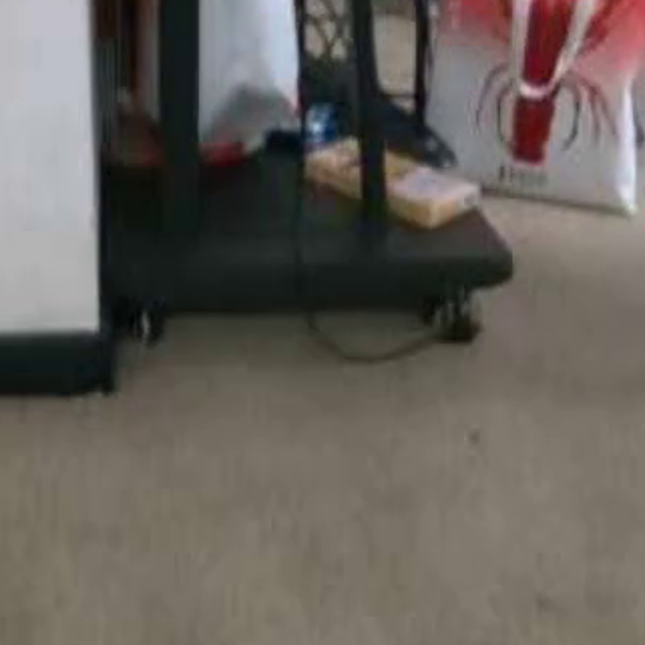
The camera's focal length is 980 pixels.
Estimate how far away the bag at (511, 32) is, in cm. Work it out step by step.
Physical size ≈ 25.1 cm
Opposite edges: (440, 18), (641, 59)
Apparent size = sqrt((641 - 440)^2 + (59 - 18)^2) = 205 px
Depth = focal length * physical size / apparent size = 980 * 25.1 / 205 = 120.0 cm
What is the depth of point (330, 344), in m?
1.008
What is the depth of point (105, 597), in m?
0.711
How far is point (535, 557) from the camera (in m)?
0.749
